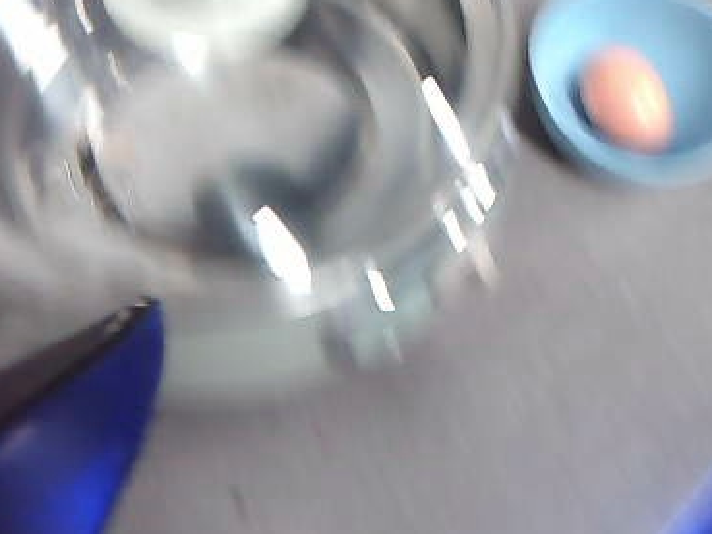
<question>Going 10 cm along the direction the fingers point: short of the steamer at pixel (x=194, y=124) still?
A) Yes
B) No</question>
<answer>A) Yes</answer>
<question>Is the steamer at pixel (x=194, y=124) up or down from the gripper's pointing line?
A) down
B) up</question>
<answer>A) down</answer>
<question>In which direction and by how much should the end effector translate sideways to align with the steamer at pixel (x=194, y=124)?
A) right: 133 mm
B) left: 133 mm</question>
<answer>B) left: 133 mm</answer>
